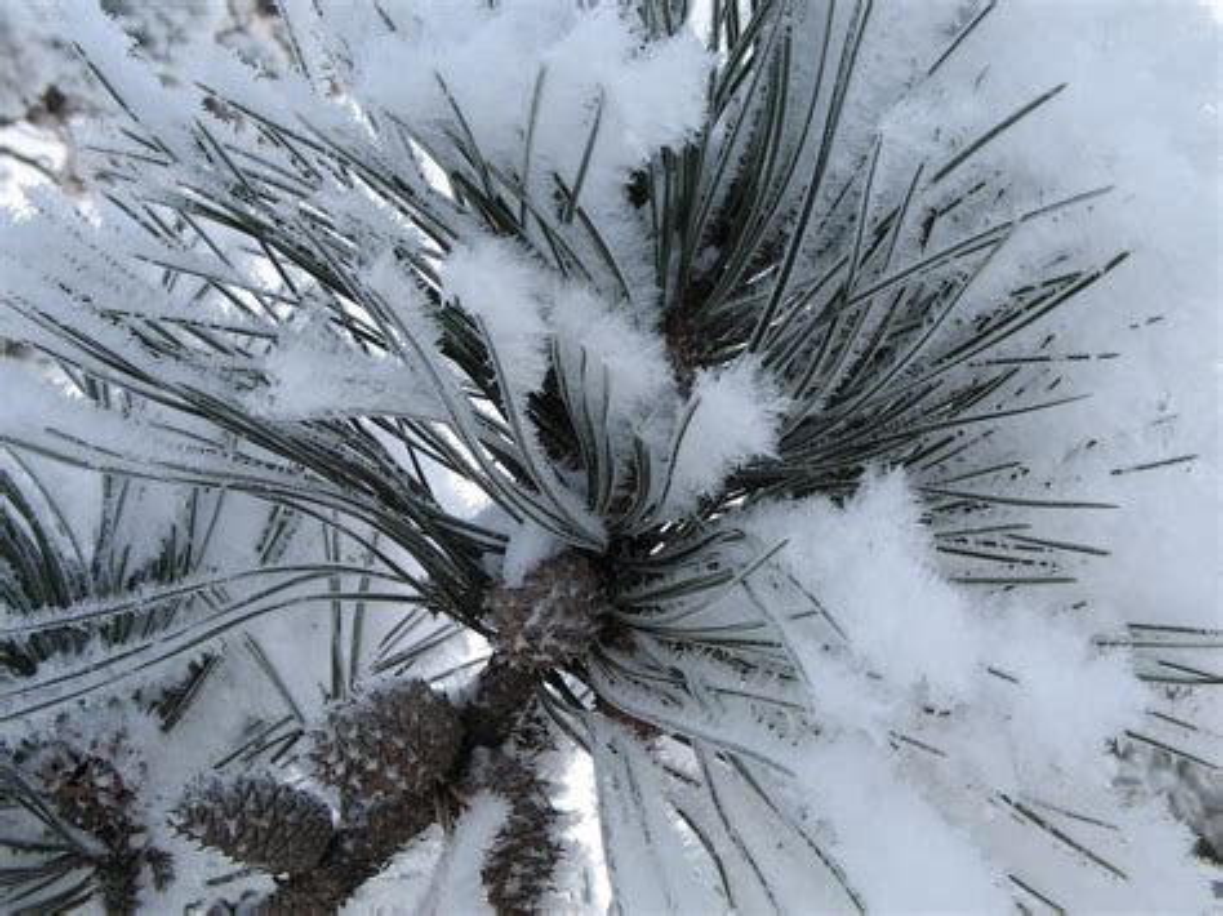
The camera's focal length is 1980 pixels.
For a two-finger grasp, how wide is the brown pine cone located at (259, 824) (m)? The brown pine cone located at (259, 824): about 0.023 metres.
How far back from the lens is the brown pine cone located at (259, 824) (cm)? Somewhere near 53.0 centimetres.
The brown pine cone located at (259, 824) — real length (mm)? About 42 millimetres.
